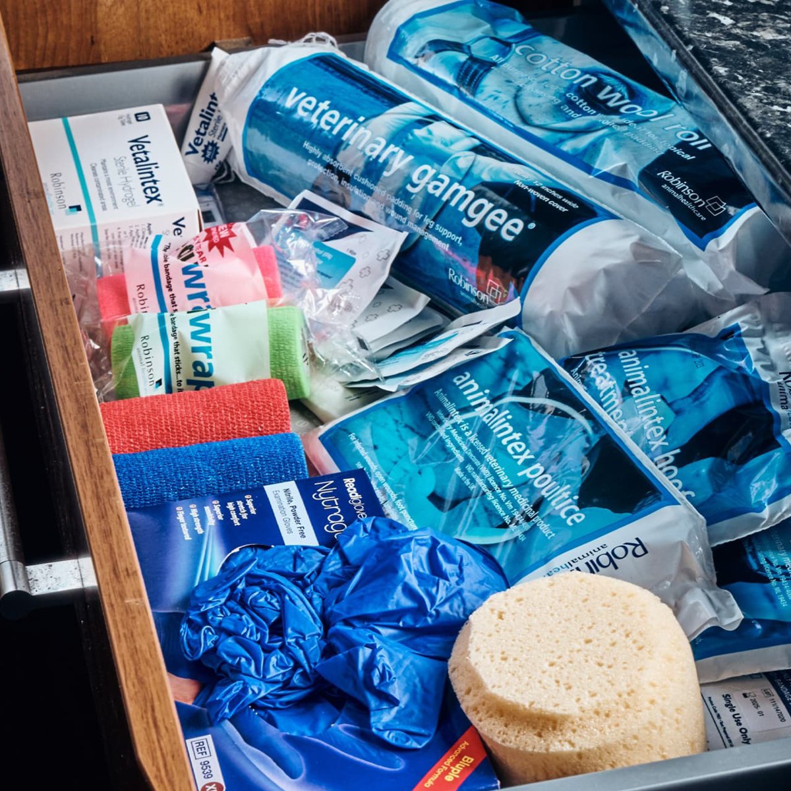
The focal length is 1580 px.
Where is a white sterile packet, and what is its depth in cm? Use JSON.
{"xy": [443, 343], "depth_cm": 95.2}
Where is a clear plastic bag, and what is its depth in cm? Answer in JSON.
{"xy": [204, 285], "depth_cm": 95.9}
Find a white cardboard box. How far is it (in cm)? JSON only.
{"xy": [112, 183], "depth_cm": 104.3}
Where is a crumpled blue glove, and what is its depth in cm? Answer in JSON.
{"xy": [340, 627], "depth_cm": 76.6}
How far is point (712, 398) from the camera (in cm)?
88.5
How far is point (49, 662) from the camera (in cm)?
95.2
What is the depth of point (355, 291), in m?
1.00
